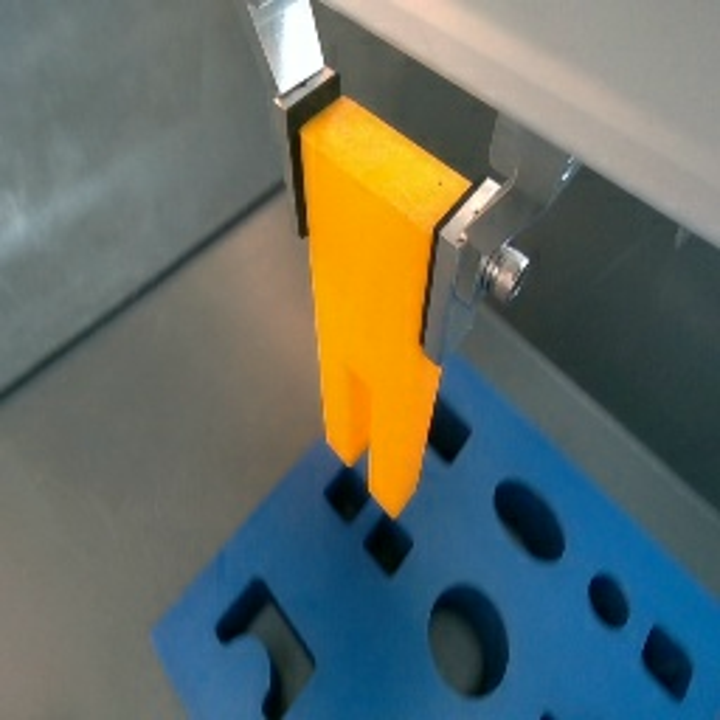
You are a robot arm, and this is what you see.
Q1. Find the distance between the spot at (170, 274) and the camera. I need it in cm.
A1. 40.5 centimeters

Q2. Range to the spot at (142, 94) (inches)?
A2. 15.4 inches

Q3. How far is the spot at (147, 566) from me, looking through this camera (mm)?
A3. 290 millimeters

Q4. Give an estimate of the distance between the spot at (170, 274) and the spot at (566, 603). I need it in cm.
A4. 36.7 centimeters

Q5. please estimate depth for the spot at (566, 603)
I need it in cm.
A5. 24.0 centimeters

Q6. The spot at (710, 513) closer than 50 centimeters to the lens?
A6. yes

